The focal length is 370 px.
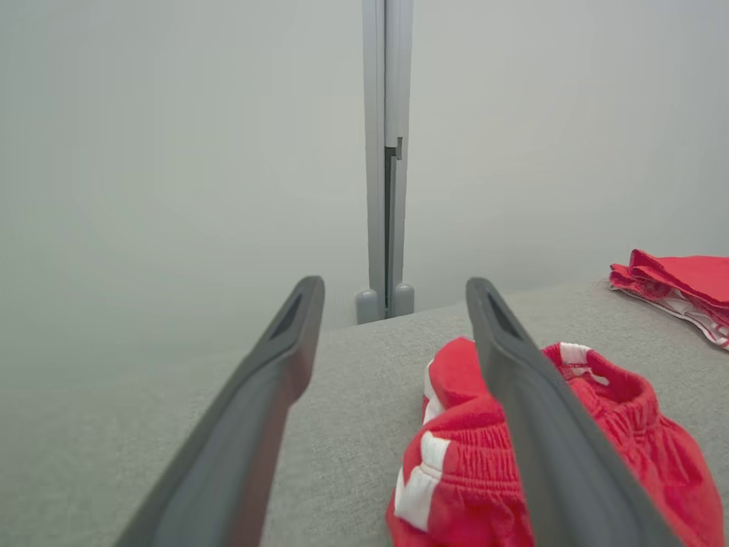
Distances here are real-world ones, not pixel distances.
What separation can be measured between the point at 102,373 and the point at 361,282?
0.418 metres

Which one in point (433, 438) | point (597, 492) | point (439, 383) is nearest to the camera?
point (597, 492)

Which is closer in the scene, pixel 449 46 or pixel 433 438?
pixel 433 438

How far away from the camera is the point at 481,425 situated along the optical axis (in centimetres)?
17.6

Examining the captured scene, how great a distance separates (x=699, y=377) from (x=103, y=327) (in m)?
0.713

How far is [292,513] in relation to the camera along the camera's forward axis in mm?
202

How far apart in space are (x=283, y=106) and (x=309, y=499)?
454mm

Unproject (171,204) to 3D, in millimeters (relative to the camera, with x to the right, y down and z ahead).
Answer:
(-254, -92, 520)

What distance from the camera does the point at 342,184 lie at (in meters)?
0.561

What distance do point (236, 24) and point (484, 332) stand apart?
0.507 meters

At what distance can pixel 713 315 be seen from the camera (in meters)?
0.306

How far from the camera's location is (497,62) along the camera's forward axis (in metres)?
0.529

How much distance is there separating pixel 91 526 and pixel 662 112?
942 millimetres

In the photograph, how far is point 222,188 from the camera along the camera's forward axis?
52.5 cm

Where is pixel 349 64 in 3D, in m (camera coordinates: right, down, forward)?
(-0.019, -0.279, 0.491)

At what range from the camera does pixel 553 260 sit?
28.89 inches

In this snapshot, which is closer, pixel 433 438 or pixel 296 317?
pixel 296 317

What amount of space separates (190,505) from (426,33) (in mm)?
577

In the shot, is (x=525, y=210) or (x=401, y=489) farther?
(x=525, y=210)

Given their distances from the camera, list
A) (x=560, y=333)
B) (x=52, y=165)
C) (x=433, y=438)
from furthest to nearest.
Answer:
(x=52, y=165), (x=560, y=333), (x=433, y=438)

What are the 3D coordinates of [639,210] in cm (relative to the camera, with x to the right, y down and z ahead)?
(59.4, -13.6, 72.9)

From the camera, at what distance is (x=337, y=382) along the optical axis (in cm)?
29.5

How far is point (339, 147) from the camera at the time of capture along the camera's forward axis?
537 mm
